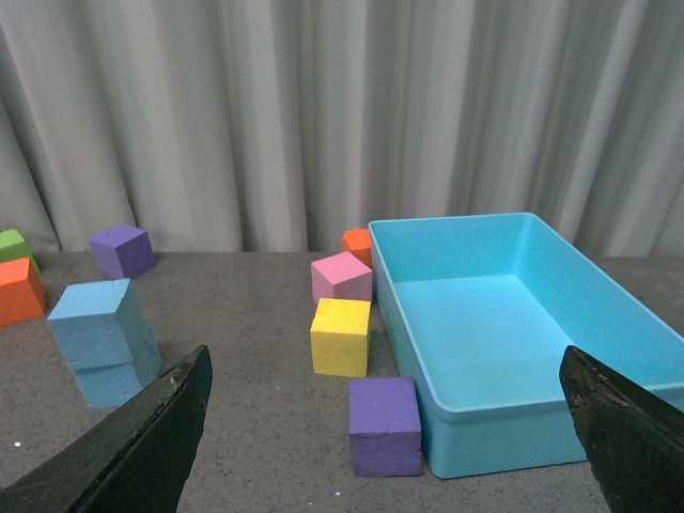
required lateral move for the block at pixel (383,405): right
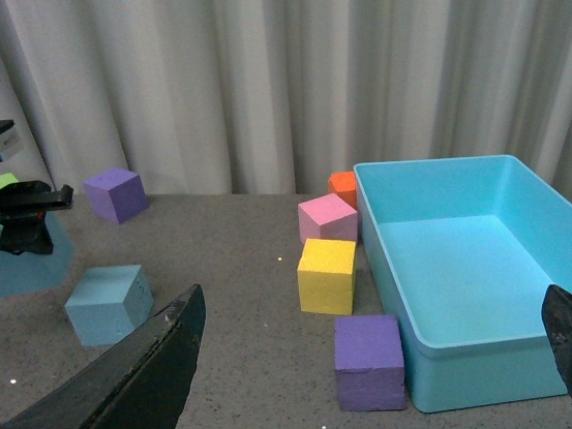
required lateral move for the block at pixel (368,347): right
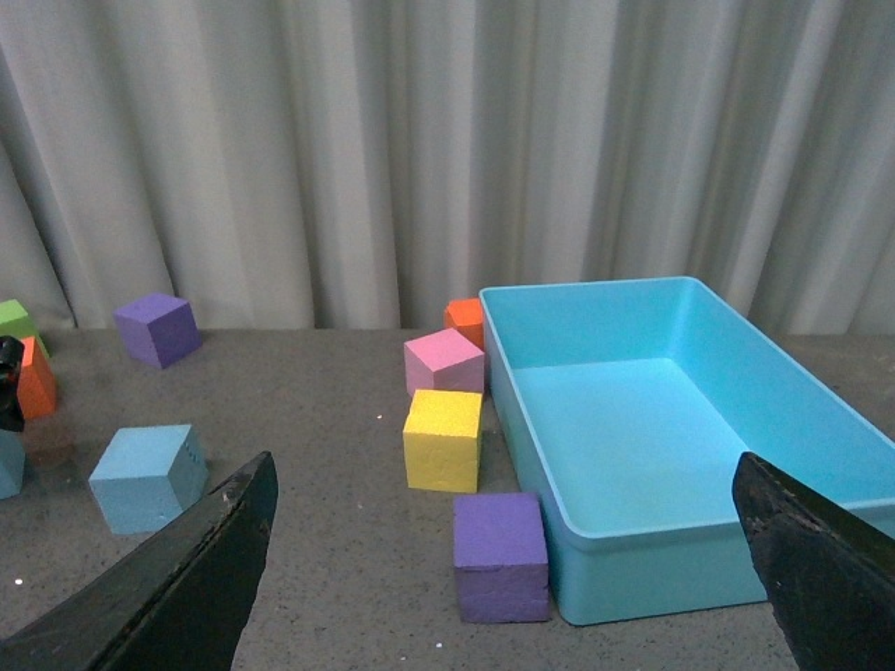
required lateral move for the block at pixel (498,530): right
